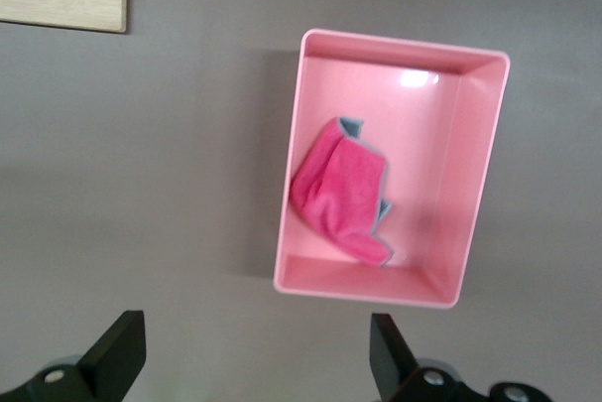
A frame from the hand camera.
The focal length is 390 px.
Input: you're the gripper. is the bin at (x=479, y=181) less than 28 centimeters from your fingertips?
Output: no
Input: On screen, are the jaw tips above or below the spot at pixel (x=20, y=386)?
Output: above
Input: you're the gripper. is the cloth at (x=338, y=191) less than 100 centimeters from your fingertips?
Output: yes
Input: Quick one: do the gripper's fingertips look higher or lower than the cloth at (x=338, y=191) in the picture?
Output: lower
